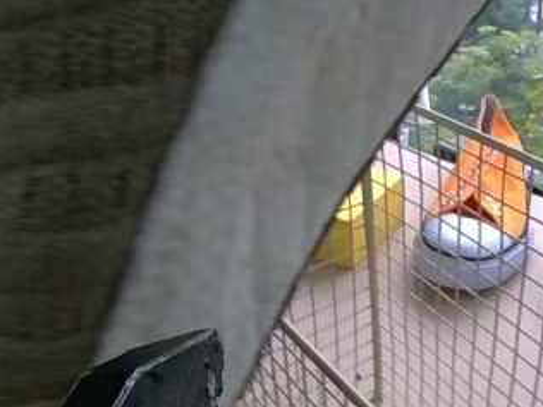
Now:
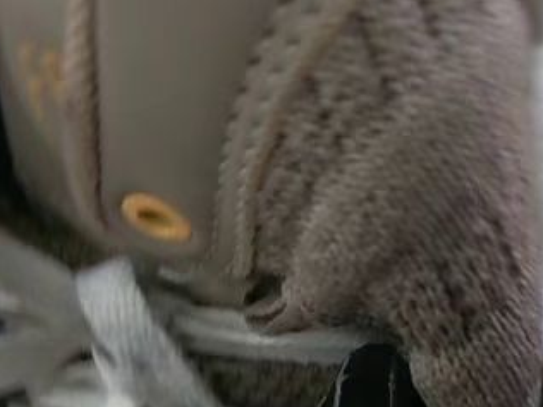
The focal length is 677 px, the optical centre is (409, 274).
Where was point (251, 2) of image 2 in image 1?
out of view
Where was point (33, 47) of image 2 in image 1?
out of view
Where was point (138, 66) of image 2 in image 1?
out of view
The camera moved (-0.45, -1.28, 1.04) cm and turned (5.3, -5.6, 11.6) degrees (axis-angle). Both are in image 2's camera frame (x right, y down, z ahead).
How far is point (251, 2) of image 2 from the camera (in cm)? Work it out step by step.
Match in image 1: out of view, so can't triangulate
Estimated depth ≈ 6.2 cm
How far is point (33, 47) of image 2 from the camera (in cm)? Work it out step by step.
Match in image 1: out of view, so can't triangulate
Estimated depth ≈ 7.8 cm
